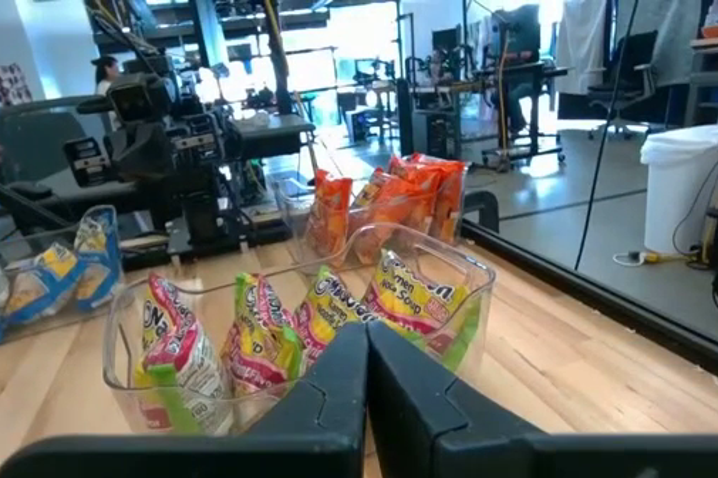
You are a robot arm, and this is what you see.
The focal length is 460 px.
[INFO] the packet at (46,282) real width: 6.2 cm
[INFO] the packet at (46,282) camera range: 56.2 cm
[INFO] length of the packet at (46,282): 10.7 cm
